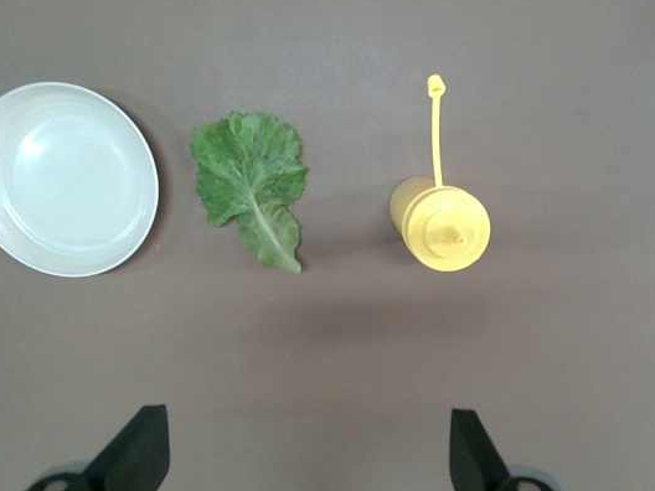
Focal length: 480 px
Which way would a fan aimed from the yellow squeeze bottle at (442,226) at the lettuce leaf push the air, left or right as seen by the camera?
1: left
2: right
1
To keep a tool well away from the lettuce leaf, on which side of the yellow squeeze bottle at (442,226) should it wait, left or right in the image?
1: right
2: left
1
